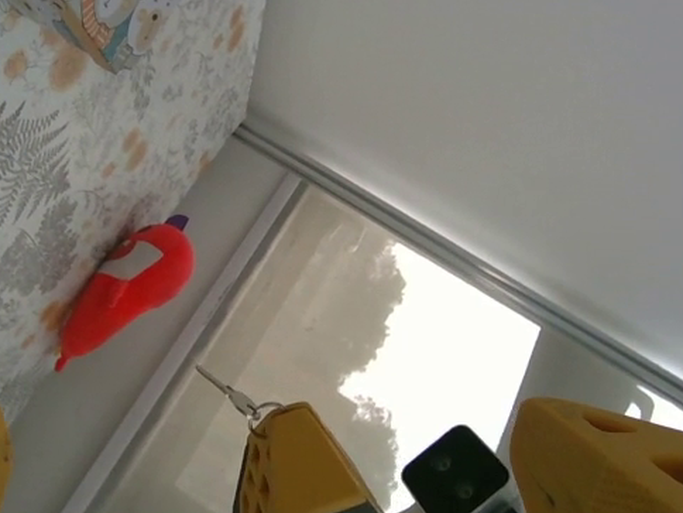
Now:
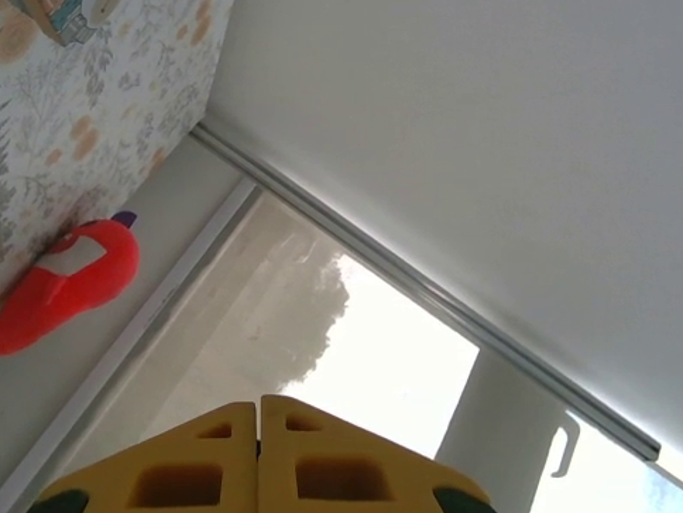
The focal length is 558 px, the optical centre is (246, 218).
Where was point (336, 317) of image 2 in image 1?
[394, 305]
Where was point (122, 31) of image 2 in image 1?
[162, 48]
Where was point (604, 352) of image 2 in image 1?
[671, 323]
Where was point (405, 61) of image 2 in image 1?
[438, 47]
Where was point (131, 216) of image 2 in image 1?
[184, 219]
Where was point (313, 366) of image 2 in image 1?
[374, 356]
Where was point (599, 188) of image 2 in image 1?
[648, 156]
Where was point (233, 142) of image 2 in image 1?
[275, 139]
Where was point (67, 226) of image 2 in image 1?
[124, 233]
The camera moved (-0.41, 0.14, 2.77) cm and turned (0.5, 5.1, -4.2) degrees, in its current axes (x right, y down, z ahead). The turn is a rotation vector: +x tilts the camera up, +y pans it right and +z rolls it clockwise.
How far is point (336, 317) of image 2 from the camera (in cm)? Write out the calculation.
Match in image 1: (394, 305)
Lens distortion: small
Corrected for the turn = (394, 305) rotated by (-0.5, -5.1, 4.2) degrees = (335, 317)
Disparity in x = 335 - 336 = -1 px, too small to triangulate
Estimated depth ≈ 95.8 cm
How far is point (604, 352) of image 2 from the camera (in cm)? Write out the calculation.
Match in image 1: (671, 323)
Lens distortion: small
Corrected for the turn = (671, 323) rotated by (-0.5, -5.1, 4.2) degrees = (590, 349)
Disparity in x = 590 - 604 = -14 px
Pixels from centre = 590 - 246 = 344 px
Depth = (focal length * move right - pixels from centre * move ahead) / disparity = (558 * (-0.41) - 344 * 2.77) / (-14) = (-228.78 - 952.88) / (-14) = -1181.66 / (-14) = 84.4 cm
